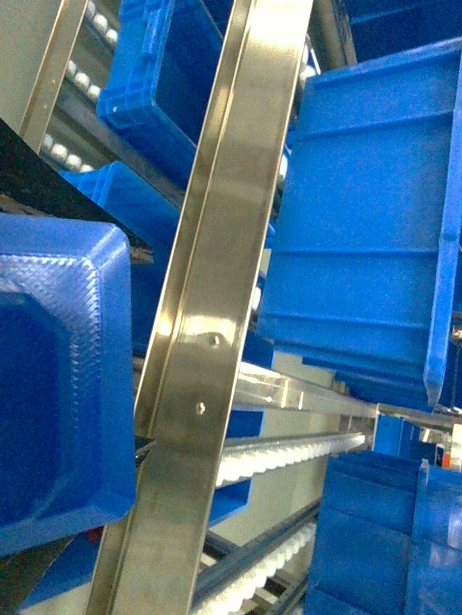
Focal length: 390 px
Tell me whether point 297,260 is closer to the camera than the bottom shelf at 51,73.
Yes
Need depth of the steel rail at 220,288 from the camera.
0.345 m
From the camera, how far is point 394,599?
0.628 m
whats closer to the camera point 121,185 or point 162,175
Point 121,185
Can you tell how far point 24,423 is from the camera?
0.058 m
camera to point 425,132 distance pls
0.351 m
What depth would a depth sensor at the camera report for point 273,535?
0.595 m
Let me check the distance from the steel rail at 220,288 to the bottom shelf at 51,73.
0.710 m
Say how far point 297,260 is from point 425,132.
0.161 m
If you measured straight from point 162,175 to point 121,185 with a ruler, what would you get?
0.309 m
